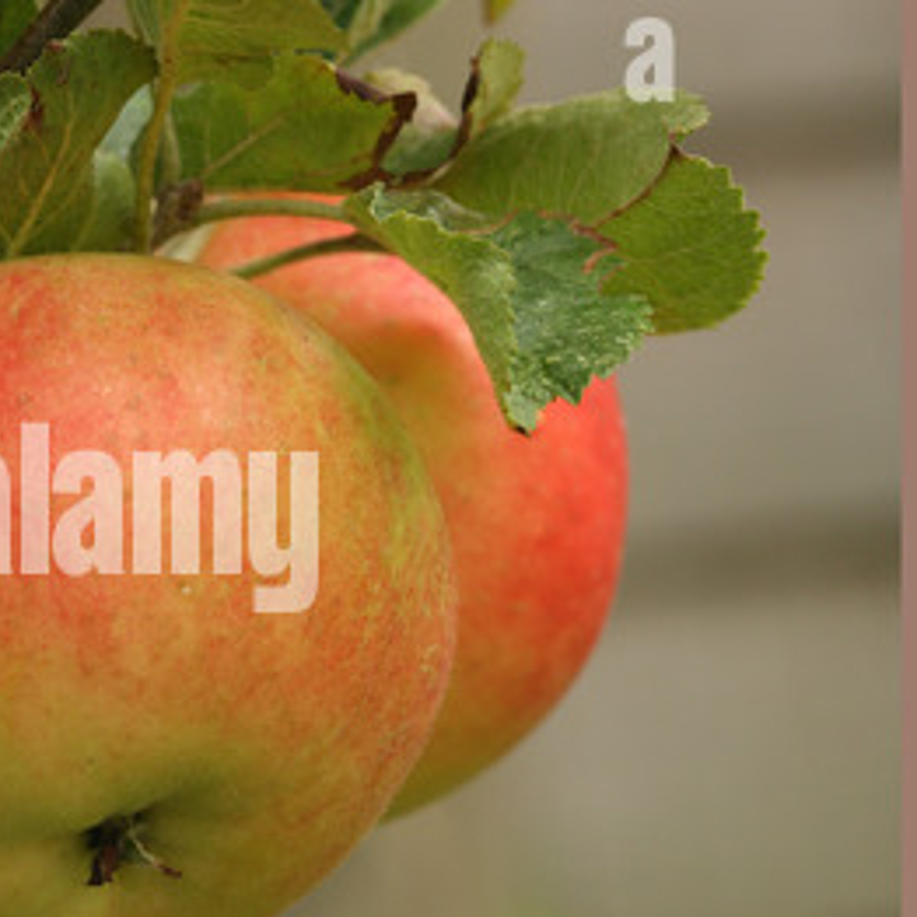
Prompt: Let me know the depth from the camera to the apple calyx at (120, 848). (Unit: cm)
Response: Maybe 29.6 centimeters.

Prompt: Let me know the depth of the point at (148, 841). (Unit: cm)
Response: Maybe 29.7 centimeters.

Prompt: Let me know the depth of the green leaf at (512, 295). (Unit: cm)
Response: Maybe 28.4 centimeters.

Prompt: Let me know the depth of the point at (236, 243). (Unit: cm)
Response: Maybe 35.4 centimeters.

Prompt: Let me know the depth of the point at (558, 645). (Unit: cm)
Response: Maybe 34.1 centimeters.

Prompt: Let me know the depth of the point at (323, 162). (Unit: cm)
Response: Maybe 30.9 centimeters.

